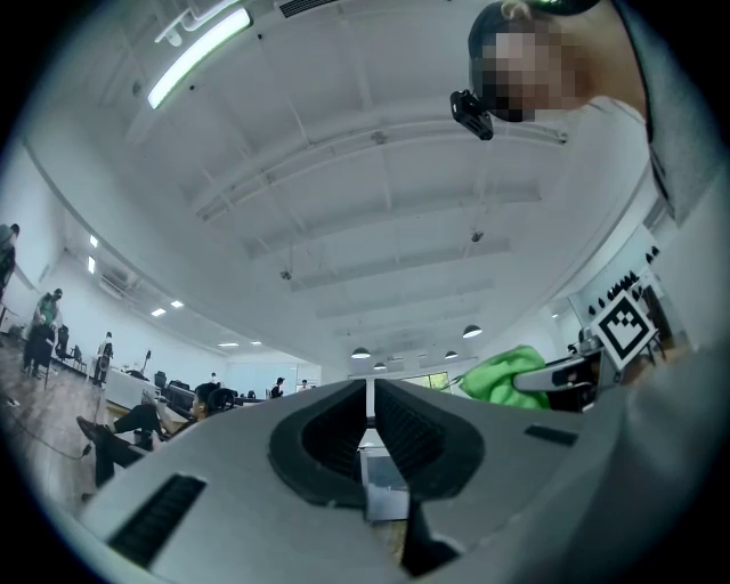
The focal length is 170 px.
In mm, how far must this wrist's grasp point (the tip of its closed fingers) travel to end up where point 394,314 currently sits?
5299

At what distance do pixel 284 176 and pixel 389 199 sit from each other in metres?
1.507

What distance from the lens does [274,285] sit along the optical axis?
12.198 feet

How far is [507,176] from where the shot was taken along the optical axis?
6.431ft

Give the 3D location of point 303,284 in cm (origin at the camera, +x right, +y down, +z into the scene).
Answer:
(-152.1, -15.9, 403.7)

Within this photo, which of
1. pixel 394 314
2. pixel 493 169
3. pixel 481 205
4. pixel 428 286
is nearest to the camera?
pixel 493 169

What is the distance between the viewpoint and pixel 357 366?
6.654 metres

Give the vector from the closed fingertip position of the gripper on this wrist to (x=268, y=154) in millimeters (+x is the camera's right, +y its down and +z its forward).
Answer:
(-1159, -1667, 1430)

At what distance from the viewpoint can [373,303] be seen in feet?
15.948

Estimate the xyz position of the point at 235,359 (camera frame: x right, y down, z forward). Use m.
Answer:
(-5.168, 2.725, 5.548)

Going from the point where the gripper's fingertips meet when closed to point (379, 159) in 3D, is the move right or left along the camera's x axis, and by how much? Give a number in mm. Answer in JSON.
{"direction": "right", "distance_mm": 158}

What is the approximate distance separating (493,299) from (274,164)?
21.789 feet

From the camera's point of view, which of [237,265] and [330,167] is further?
[237,265]

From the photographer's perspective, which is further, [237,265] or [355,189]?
[237,265]

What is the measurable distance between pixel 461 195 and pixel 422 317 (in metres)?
4.018

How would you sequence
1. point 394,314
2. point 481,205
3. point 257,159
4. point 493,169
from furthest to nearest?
point 394,314, point 481,205, point 493,169, point 257,159

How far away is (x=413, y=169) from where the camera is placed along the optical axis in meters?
2.021

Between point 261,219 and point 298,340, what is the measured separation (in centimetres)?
308.7

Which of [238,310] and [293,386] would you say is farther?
[293,386]

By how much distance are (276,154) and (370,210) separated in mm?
1547

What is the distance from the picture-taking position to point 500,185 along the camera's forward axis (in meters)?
2.112

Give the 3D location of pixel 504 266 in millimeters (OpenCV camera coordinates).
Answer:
(3707, -666, 3845)

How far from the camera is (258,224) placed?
8.309 ft

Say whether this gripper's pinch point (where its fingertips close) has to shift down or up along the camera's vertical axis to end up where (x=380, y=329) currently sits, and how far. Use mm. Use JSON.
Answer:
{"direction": "down", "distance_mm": 1234}

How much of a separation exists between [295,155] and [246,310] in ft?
9.148

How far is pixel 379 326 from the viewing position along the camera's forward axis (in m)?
5.735

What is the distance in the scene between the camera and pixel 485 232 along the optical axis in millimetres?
2971
